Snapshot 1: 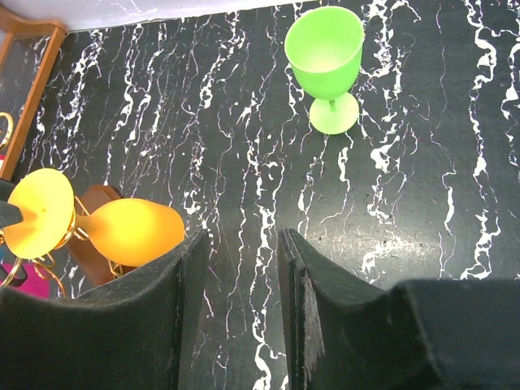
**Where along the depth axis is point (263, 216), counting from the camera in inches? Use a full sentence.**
The distance from the camera to point (263, 216) is 19.2 inches.

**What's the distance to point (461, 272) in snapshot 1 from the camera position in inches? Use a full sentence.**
Along the camera's viewing axis, point (461, 272) in snapshot 1 is 15.6 inches out.

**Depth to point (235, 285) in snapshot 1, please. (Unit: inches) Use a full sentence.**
Relative to the camera, point (235, 285) in snapshot 1 sits at a depth of 18.7 inches.

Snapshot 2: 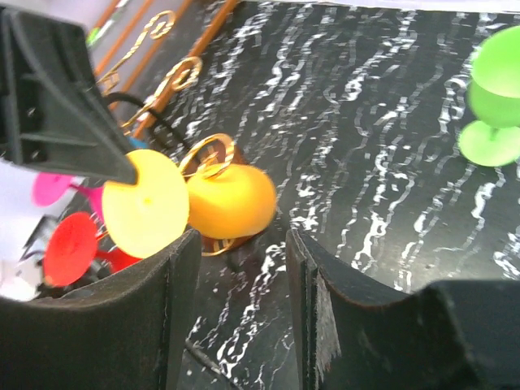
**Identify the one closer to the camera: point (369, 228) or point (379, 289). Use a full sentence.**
Looking at point (369, 228) and point (379, 289), the camera sits closer to point (379, 289).

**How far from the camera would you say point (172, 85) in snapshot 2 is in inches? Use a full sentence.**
The distance from the camera to point (172, 85) in snapshot 2 comes out to 29.5 inches.

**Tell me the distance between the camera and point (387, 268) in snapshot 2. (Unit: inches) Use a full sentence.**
The camera sees point (387, 268) in snapshot 2 at a depth of 17.6 inches.

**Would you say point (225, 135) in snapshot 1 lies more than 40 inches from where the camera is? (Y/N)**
N.

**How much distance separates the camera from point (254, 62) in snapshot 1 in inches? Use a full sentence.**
The estimated depth of point (254, 62) in snapshot 1 from the camera is 22.0 inches.

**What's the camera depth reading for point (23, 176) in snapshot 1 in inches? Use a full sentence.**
The distance from the camera to point (23, 176) in snapshot 1 is 25.9 inches.

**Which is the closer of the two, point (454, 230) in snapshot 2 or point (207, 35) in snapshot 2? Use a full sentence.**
Checking point (454, 230) in snapshot 2 against point (207, 35) in snapshot 2, the one with less depth is point (454, 230) in snapshot 2.

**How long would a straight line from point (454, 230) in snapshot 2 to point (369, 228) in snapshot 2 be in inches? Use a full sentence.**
The 3D distance between point (454, 230) in snapshot 2 and point (369, 228) in snapshot 2 comes to 4.3 inches.

